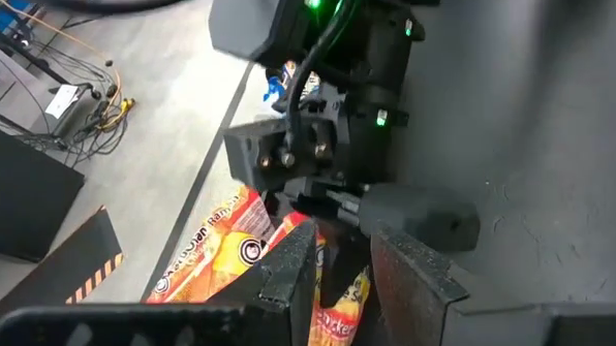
The surface at column 440, row 21 has a depth from the camera of 45.1 cm.
The orange packet @ column 336, row 312 is at a depth of 23.6 cm.
The actual distance between the surface at column 440, row 21 and the orange packet @ column 336, row 312 is close to 40.7 cm.
The surface at column 7, row 306 sits 191.9 cm from the camera.
